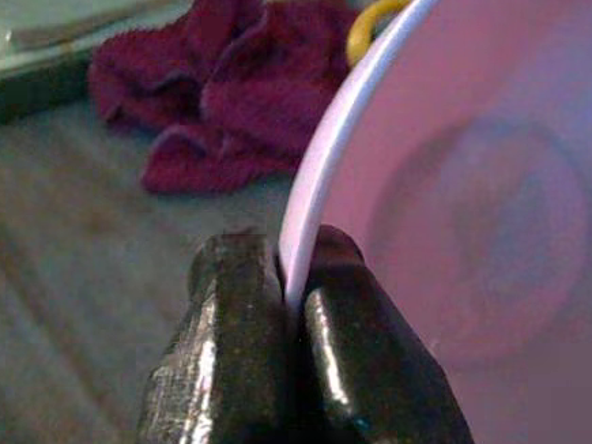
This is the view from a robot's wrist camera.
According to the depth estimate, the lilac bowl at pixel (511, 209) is 14.0 cm from the camera.
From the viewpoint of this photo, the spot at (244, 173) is 22.4 cm away.
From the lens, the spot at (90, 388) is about 17.2 cm away.
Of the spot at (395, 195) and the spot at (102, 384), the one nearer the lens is the spot at (395, 195).
